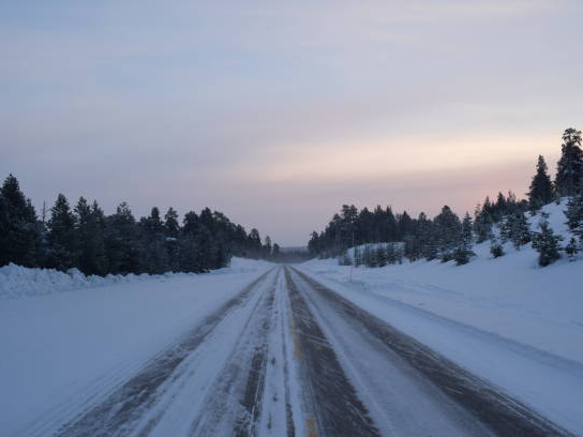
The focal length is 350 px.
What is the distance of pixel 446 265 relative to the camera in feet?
106

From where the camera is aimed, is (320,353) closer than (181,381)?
No

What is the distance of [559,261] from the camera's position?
16847 mm

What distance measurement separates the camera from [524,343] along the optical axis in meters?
8.37

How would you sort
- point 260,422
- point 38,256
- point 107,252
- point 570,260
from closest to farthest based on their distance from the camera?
point 260,422 < point 570,260 < point 38,256 < point 107,252

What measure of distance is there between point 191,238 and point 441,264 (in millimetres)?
34492

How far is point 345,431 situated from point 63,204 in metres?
33.6

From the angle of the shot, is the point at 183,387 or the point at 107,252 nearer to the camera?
the point at 183,387

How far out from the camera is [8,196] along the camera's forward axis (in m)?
25.7

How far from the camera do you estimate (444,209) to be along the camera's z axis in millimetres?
53812

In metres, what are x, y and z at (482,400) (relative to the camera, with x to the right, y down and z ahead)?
(2.96, 2.81, 5.34)

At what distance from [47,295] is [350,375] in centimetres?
1643

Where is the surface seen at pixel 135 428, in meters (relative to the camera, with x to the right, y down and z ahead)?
(-1.91, 2.59, 4.28)

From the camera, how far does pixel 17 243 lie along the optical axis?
22.5 meters

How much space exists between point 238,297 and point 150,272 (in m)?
25.2

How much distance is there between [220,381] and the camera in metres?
5.91

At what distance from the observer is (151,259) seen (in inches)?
1600

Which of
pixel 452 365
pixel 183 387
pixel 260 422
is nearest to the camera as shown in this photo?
pixel 260 422

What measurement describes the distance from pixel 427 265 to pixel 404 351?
3371cm

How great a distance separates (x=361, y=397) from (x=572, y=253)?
16951 mm

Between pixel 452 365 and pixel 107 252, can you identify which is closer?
pixel 452 365

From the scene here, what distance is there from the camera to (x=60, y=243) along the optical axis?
28379mm

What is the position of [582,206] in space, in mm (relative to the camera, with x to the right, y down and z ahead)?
(13992, -588, 16558)
